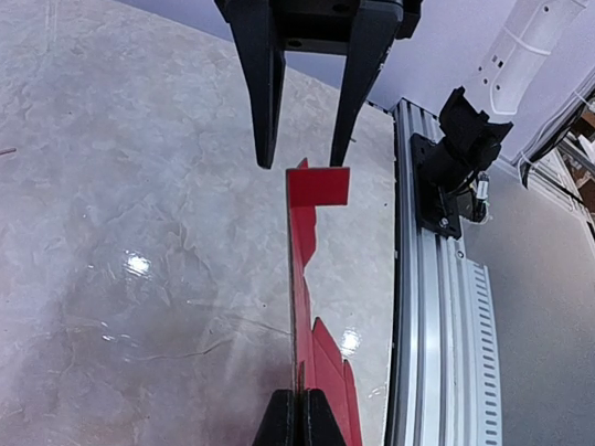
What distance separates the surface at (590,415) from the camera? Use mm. 389 mm.
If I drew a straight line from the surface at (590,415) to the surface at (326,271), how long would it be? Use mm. 441 mm.
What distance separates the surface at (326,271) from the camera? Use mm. 376 mm.
